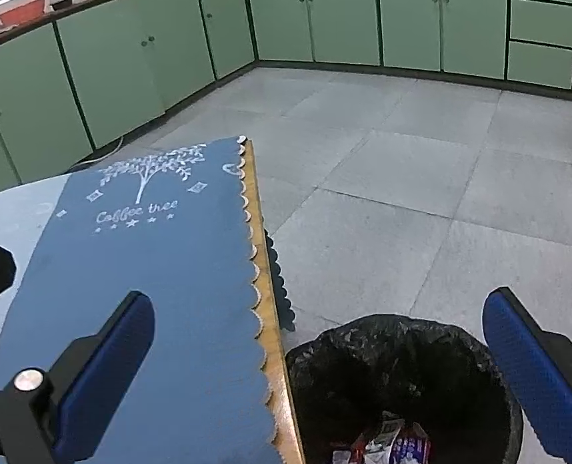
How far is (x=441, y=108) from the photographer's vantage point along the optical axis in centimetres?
178.9

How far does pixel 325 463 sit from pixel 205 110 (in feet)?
6.52

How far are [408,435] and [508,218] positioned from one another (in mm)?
814

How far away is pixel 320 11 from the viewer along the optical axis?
2200mm

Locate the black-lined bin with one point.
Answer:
(485,367)

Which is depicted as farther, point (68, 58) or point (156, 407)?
point (68, 58)

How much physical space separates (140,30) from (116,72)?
26.0 centimetres

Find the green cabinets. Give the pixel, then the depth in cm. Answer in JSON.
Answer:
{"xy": [372, 14], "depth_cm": 203.6}

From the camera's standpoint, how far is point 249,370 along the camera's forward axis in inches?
13.65

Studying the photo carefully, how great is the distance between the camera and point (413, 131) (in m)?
1.66

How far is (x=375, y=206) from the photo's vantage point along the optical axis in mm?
1316

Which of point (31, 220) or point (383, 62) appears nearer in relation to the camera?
point (31, 220)

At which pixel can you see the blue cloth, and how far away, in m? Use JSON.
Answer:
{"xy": [171, 288], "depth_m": 0.441}

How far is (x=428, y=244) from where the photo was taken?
1.14 metres

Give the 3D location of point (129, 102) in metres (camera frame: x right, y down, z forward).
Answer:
(-0.834, -0.653, 1.956)

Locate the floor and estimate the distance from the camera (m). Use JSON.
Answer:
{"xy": [485, 202], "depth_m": 1.227}

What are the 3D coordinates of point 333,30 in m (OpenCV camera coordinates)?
(0.273, -1.207, 2.245)

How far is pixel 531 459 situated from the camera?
604mm

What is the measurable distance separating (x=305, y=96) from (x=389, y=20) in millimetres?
653

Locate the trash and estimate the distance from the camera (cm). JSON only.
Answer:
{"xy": [381, 463], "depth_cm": 56.3}

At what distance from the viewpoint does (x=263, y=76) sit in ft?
8.34

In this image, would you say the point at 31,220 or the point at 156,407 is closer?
the point at 156,407
